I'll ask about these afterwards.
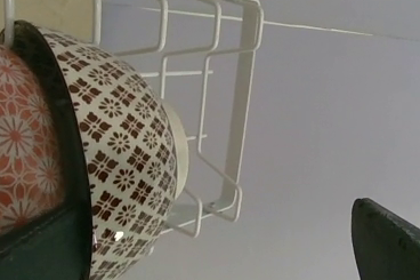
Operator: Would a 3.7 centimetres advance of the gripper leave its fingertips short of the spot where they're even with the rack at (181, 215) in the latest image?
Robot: Yep.
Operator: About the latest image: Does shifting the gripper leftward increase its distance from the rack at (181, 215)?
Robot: Nope.
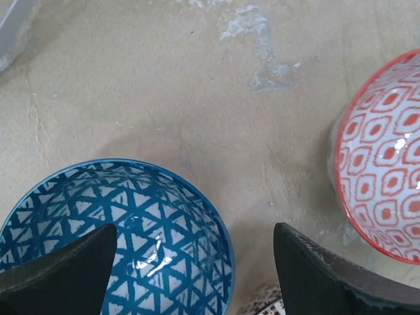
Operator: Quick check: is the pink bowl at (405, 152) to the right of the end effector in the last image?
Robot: Yep.
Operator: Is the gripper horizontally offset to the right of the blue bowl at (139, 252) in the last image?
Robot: Yep.
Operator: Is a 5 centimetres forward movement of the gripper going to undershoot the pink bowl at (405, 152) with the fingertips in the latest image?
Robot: Yep.
